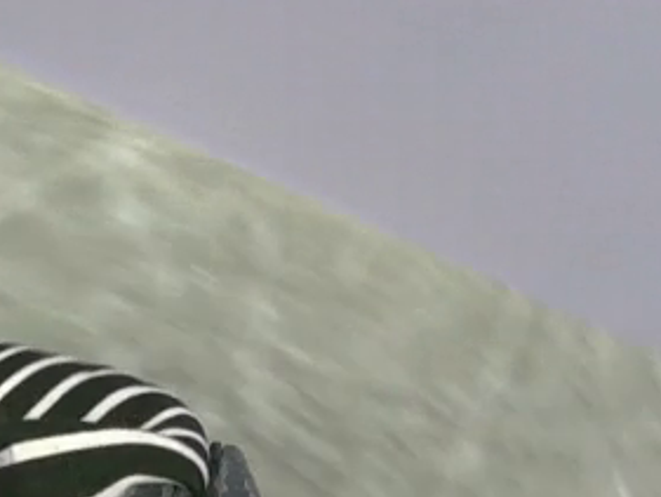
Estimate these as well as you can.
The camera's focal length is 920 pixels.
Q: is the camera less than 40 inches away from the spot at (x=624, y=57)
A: Yep.
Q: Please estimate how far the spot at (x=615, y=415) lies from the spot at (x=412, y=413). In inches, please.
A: 8.2 inches.
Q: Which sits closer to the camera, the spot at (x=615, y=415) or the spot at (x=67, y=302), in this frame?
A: The spot at (x=67, y=302).
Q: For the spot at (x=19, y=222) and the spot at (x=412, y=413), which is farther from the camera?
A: The spot at (x=412, y=413).
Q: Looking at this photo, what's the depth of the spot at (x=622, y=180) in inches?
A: 26.0 inches.
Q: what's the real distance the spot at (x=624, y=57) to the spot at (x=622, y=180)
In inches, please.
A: 4.5 inches.
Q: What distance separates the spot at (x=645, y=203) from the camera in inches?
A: 26.7 inches.
